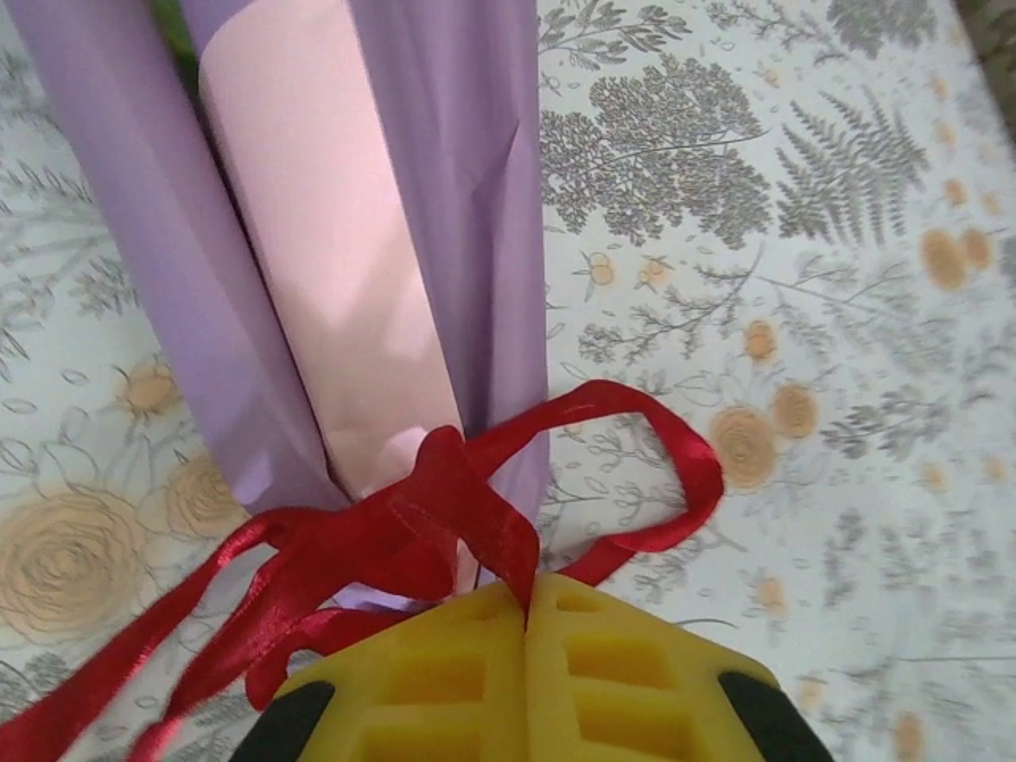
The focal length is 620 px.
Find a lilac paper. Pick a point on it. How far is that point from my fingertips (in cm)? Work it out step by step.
Where the fingertips would meet: pixel (525, 608), depth ≈ 9.4 cm
Lilac paper: pixel (118, 99), depth ≈ 14.9 cm
Forward = object depth - fingertip depth = 14.9 - 9.4 = 5.5 cm
Right of the fingertips ≈ -9.8 cm
Down from the fingertips ≈ -10.3 cm
Distance = √(forward² + right² + down²) = √(5.5² + (-9.8)² + (-10.3)²) = 15.2 cm
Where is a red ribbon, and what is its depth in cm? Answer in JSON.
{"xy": [389, 543], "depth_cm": 15.0}
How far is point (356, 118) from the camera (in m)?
0.14
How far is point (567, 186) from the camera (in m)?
0.28
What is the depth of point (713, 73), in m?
0.33
